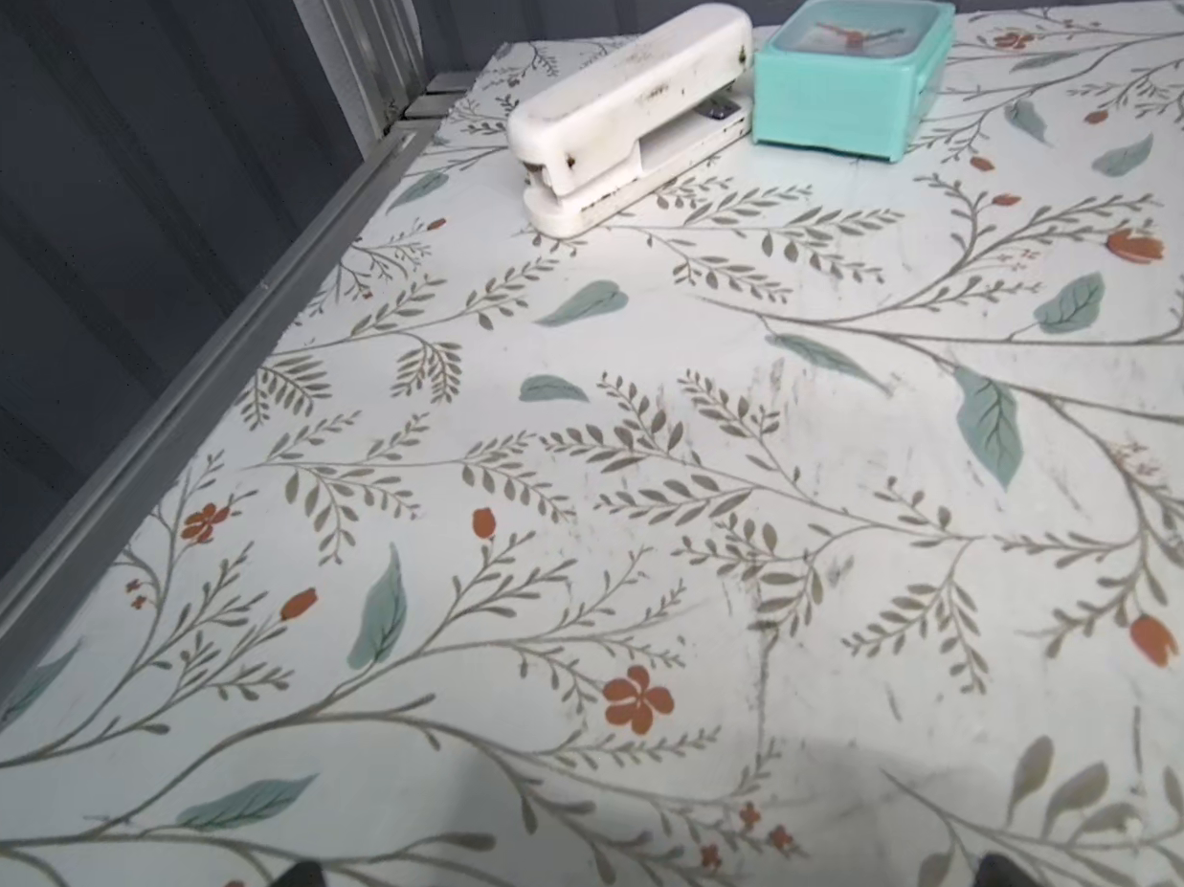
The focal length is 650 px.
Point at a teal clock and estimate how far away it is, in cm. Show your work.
Pixel: (846, 69)
Endpoints: (755, 59), (935, 84)
Apparent size = √((935 - 755)² + (84 - 59)²) = 182 px
Physical size ≈ 6.4 cm
Depth = focal length · physical size / apparent size = 650 · 6.4 / 182 = 22.9 cm
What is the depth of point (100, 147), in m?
0.254
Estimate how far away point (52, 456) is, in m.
0.248
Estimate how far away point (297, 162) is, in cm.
33.5
